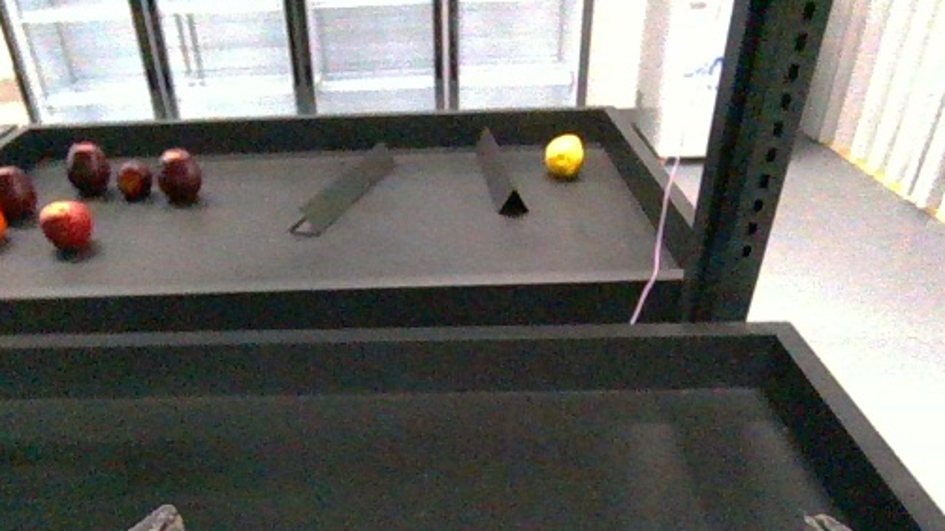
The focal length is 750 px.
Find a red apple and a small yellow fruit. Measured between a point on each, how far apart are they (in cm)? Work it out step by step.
Red apple: at (66, 223), depth ≈ 113.9 cm
Small yellow fruit: at (565, 151), depth ≈ 132.1 cm
Difference across the image ≈ 81.0 cm
Depth difference = 132.1 - 113.9 = 18.2 cm
Straight-line distance = √(difference across the image² + depth difference²) = √(81.0² + 18.2²) = 83.0 cm
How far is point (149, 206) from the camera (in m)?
1.305
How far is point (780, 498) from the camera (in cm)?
67.6
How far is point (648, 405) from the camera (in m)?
0.795
